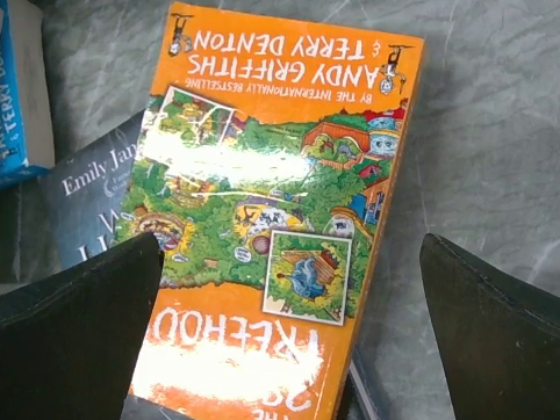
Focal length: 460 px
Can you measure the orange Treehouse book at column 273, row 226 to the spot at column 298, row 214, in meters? 0.013 meters
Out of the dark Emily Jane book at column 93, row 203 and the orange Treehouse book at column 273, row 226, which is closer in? The orange Treehouse book
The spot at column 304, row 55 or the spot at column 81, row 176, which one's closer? The spot at column 304, row 55
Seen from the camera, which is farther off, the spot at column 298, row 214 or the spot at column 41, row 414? The spot at column 298, row 214
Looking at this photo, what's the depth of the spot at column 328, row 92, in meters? 0.210 meters
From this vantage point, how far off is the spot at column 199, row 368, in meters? 0.225 meters
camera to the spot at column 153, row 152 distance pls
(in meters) 0.236 meters
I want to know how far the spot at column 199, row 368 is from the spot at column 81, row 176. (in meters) 0.145 meters
